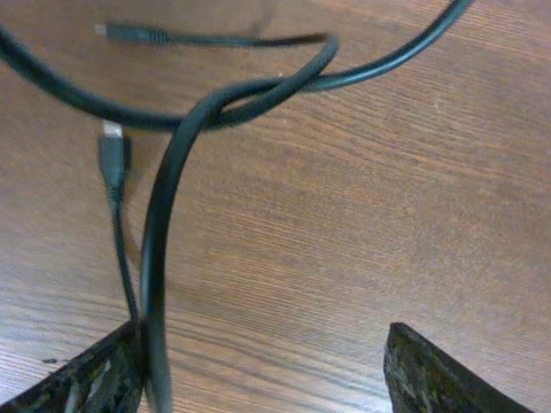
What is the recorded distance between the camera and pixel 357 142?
0.850 feet

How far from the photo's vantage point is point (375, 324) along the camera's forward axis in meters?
0.25

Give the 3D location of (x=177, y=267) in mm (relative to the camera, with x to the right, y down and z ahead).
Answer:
(-65, 41, 246)

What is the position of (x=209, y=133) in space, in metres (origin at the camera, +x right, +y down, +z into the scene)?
(-0.045, -0.050, 0.255)

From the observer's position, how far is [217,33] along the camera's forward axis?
262 millimetres

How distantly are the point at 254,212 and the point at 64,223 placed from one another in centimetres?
12.7

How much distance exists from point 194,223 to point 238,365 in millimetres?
97

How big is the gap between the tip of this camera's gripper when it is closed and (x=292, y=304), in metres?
0.16

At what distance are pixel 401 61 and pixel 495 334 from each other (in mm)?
198

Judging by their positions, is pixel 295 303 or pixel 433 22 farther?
pixel 433 22

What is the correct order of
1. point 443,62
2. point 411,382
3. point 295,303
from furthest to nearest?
point 443,62 → point 295,303 → point 411,382

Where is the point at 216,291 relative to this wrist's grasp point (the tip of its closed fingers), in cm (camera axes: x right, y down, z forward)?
(-3.7, 2.2, 15.0)

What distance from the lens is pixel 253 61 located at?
261mm

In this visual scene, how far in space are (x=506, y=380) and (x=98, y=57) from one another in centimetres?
35.4

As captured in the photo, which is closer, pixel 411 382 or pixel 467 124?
pixel 411 382

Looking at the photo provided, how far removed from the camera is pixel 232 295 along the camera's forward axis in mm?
246

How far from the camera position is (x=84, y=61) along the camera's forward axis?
25.5 cm

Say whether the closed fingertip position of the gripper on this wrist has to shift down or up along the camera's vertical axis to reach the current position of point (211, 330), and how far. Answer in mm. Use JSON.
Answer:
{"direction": "down", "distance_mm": 47}

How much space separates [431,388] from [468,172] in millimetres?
226

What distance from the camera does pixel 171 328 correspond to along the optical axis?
9.52 inches

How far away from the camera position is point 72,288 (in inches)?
9.49

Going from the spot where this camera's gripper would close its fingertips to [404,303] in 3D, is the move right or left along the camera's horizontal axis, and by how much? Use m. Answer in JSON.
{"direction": "right", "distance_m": 0.089}

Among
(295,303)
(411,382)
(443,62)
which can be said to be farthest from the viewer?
(443,62)

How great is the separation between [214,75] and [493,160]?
8.04 inches

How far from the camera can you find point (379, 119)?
261 mm

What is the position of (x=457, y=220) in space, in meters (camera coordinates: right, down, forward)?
(0.125, 0.010, 0.257)
